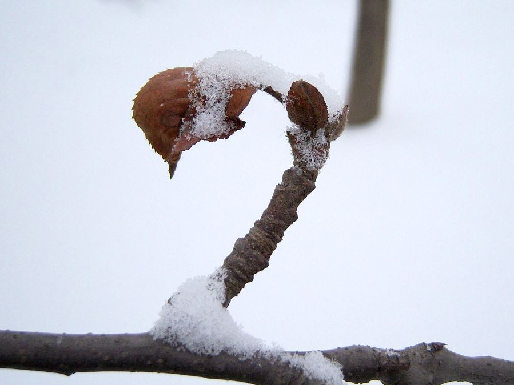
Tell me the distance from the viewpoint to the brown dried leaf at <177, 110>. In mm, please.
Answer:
148 millimeters.
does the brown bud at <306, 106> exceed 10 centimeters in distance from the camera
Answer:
Yes.
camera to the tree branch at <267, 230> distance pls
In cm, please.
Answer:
15.4 centimeters.
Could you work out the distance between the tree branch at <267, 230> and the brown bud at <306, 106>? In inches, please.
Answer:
1.3 inches.
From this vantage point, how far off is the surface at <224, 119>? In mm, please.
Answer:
151 millimeters.
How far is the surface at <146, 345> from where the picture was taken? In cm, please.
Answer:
14.0 centimeters.
